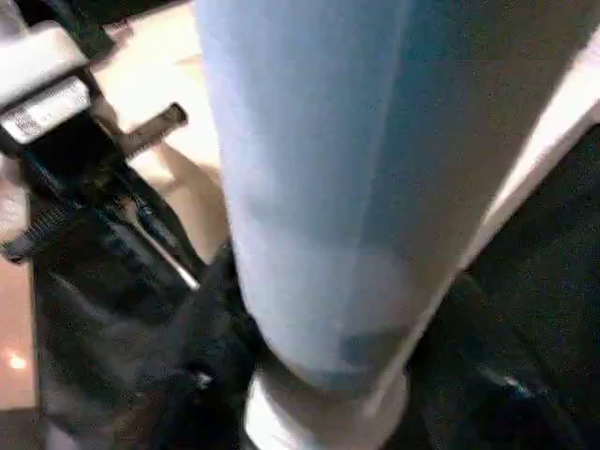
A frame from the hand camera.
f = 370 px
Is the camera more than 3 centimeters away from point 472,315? yes
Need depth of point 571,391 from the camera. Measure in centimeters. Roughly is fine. Point 571,391 sits about 17 centimeters away.
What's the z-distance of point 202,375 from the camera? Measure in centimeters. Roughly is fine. Point 202,375 sits about 6 centimeters away.
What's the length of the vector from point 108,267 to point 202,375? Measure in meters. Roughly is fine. 0.21 meters
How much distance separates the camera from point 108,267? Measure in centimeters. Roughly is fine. That's 24 centimeters.
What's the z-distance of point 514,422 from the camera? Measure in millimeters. Maybe 58 millimeters.
